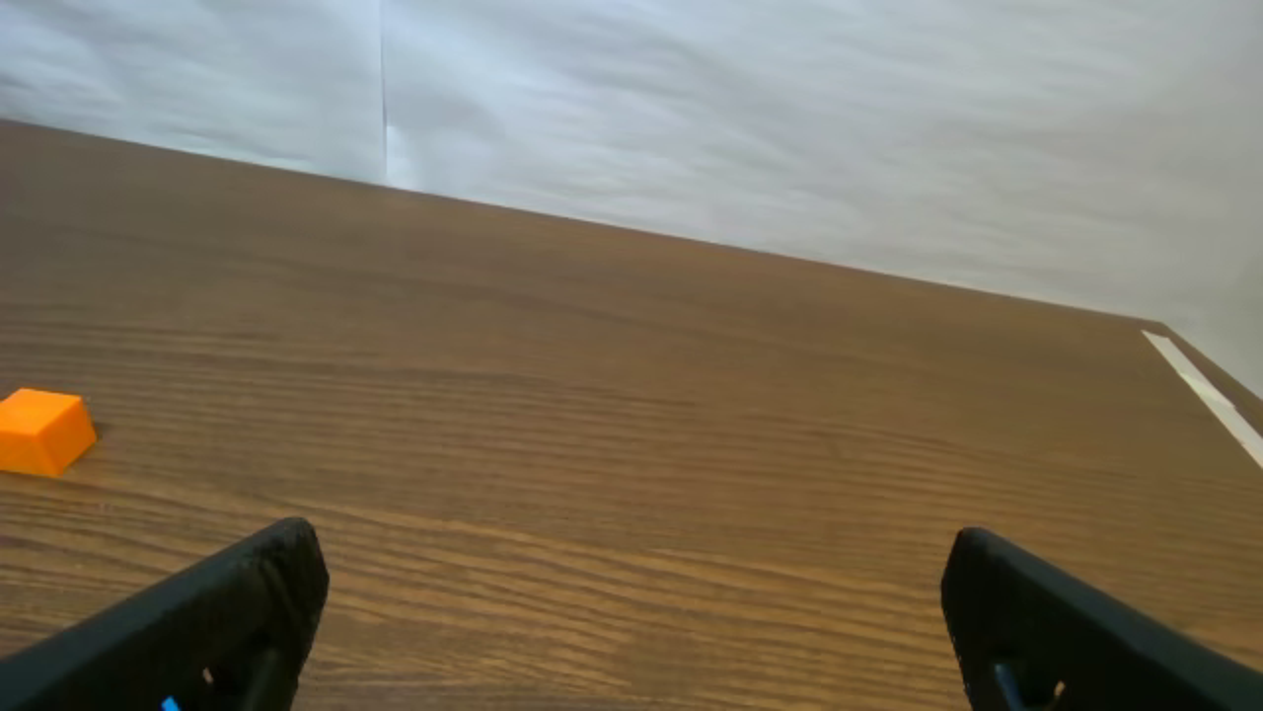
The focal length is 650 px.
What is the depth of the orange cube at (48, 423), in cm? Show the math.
True size ≈ 3.6 cm
Edge pixels: (48, 394), (48, 474)
Size in the image = 474 - 394 = 80 px
Depth = focal length * true size / size in the image = 650 * 3.6 / 80 = 29.2 cm
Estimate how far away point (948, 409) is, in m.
0.46
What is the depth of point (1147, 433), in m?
0.48
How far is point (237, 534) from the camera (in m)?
0.28
